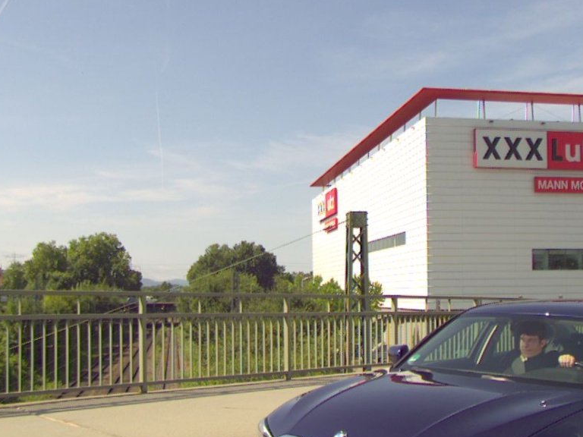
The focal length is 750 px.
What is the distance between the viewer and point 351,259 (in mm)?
15257

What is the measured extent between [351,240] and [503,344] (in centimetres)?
920

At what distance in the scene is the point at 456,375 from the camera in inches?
189

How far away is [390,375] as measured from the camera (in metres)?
4.57

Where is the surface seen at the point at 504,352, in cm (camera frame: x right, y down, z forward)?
(167, 103, 604)

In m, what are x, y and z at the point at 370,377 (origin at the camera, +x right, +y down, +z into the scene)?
(0.50, 0.98, 4.84)

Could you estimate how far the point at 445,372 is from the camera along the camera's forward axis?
183 inches

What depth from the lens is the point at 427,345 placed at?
553cm

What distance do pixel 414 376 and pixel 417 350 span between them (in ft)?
3.31

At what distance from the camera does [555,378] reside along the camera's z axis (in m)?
4.43

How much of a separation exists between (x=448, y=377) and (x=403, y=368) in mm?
562

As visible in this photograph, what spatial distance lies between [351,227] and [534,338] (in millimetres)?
10206

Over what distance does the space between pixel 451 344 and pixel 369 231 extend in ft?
32.6

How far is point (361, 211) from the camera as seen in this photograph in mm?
15317

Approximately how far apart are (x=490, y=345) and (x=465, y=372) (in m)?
1.36

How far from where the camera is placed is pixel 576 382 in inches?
170

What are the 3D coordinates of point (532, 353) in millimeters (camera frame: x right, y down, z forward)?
(1624, 884, 5213)

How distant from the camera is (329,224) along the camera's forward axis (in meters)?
15.4
